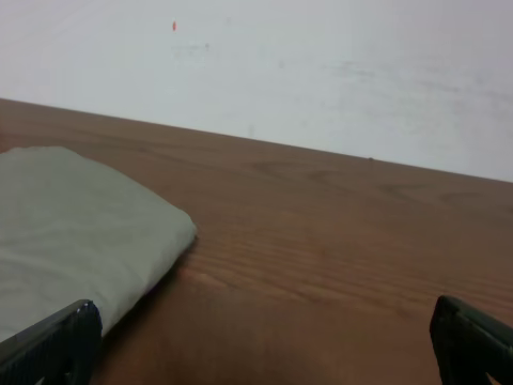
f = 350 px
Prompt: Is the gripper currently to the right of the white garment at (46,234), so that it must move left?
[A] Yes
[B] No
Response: [A]

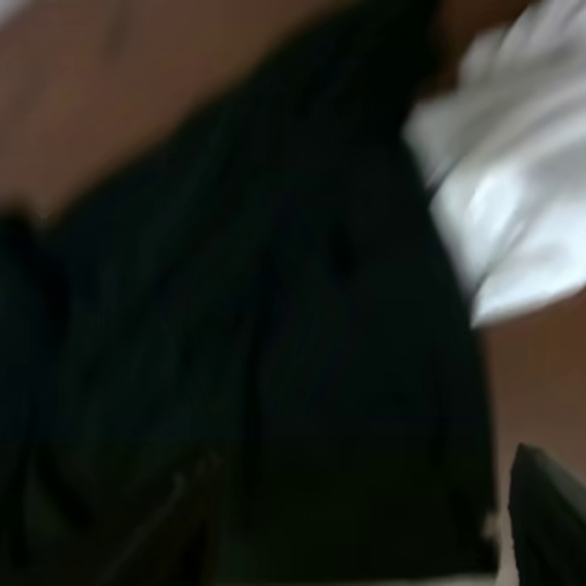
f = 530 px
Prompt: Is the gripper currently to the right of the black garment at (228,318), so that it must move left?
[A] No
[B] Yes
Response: [B]

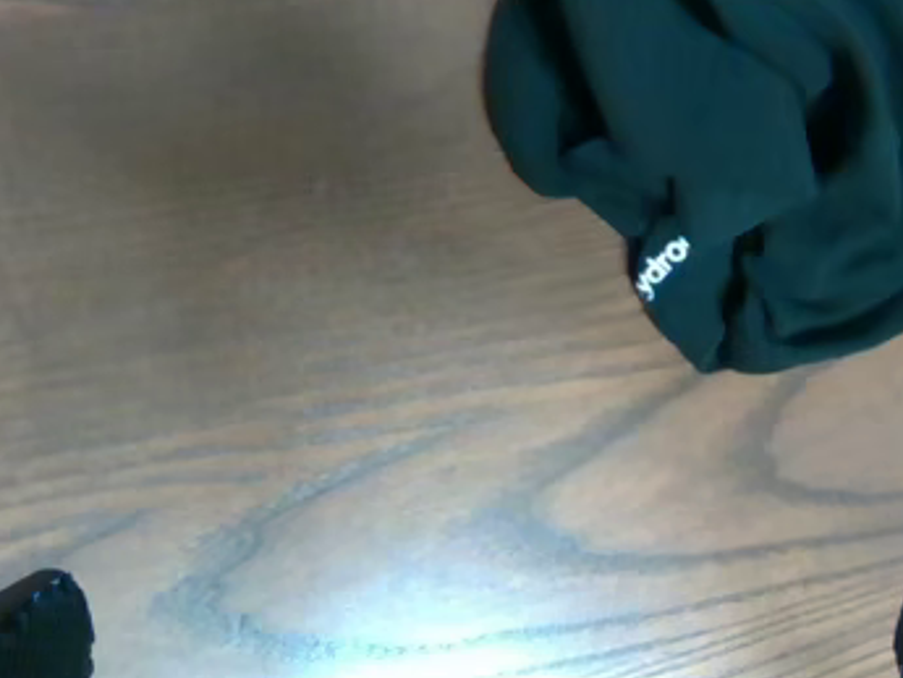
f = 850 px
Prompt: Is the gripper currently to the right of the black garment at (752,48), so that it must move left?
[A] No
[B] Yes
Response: [A]

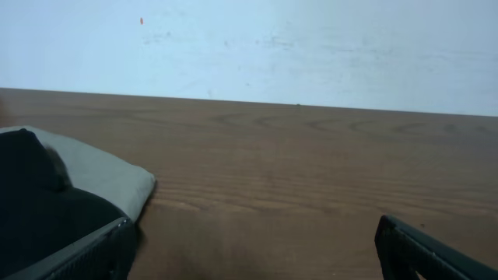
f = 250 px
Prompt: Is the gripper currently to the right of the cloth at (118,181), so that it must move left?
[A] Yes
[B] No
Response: [A]

